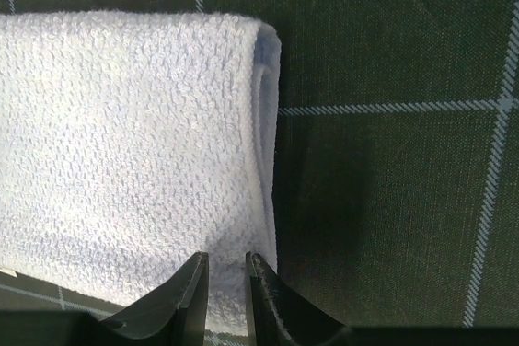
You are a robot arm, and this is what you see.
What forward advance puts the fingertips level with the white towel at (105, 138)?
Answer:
0.044 metres
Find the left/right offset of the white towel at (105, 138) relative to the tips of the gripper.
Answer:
left: 0.052 metres
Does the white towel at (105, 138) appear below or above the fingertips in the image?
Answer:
above
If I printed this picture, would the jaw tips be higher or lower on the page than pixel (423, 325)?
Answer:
higher
